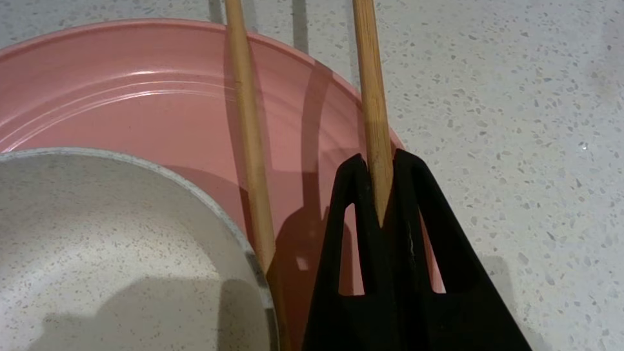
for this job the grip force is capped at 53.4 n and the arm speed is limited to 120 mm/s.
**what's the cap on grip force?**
the grip force is capped at 53.4 n.

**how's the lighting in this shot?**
it's a bit dim, with clear shadows falling across the scene.

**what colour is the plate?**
a salmon pink

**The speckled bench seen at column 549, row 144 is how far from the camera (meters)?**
about 0.199 m

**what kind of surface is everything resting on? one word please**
countertop

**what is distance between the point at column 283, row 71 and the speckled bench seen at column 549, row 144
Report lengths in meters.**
about 0.133 m

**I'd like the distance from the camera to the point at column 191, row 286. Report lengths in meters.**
about 0.154 m

